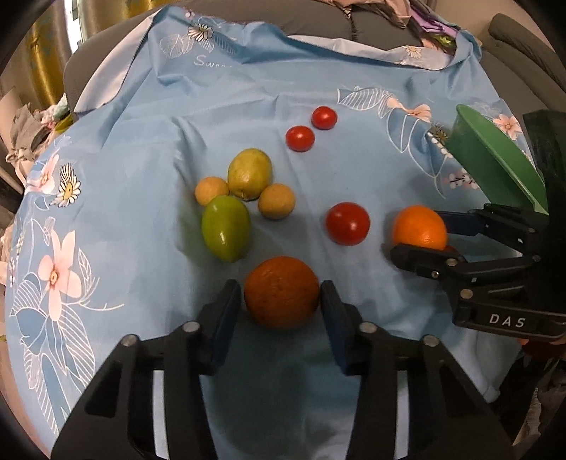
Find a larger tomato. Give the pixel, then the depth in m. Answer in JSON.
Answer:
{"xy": [348, 223], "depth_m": 0.140}

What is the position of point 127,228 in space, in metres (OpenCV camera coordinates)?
(-0.127, -0.002, 0.144)

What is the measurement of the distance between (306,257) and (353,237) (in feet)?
0.117

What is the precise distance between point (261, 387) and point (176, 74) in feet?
1.431

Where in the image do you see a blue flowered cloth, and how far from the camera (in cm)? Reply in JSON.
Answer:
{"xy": [141, 149], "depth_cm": 16.1}

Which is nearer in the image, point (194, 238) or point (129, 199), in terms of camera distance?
point (194, 238)

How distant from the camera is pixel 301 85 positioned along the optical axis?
11.04 inches

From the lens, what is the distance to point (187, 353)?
0.061 metres

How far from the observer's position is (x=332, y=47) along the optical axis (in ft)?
1.239

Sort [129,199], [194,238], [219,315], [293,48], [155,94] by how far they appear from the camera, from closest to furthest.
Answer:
[219,315]
[194,238]
[129,199]
[155,94]
[293,48]

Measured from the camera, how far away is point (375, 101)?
0.244 metres

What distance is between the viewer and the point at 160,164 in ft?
0.487

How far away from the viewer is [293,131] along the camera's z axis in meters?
0.193

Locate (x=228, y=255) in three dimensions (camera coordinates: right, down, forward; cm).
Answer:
(-3.4, 1.5, 13.0)

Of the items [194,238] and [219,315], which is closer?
[219,315]

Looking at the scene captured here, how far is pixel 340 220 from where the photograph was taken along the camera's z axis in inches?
5.56

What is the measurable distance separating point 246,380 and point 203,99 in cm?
28.1

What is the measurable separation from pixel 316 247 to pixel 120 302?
0.493ft

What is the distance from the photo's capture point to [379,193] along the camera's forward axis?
186 mm
